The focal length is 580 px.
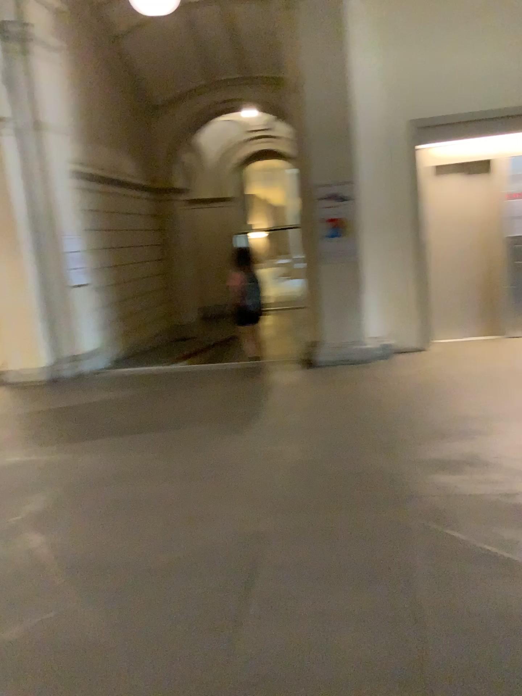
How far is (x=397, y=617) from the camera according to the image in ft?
7.60

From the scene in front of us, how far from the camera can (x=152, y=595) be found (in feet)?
8.60

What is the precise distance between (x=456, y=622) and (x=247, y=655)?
821 mm

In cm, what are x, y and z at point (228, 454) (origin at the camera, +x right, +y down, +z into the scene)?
(-23, 85, 430)

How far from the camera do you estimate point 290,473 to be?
3822mm

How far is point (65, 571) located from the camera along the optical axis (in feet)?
9.50

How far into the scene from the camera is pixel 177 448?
4531 millimetres

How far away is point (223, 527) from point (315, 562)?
64 centimetres

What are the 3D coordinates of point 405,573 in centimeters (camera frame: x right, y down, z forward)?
(65, 104, 259)

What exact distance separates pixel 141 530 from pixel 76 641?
0.90m

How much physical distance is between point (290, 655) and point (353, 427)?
2.54 metres

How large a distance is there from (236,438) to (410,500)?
1.74m

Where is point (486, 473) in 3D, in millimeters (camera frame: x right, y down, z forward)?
(1380, 807, 3521)

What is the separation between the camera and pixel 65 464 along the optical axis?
442cm

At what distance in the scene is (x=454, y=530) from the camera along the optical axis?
2.91 m

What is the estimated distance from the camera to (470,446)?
3965 millimetres

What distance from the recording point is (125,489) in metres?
3.82
